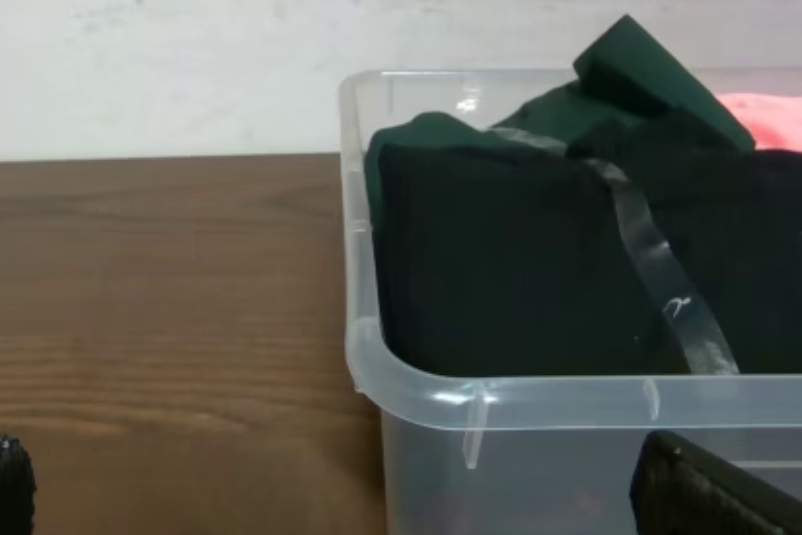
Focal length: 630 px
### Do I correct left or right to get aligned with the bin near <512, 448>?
right

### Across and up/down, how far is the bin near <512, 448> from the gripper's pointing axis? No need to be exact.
right: 5 centimetres / down: 5 centimetres

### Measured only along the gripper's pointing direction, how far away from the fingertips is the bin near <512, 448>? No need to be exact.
about 6 centimetres

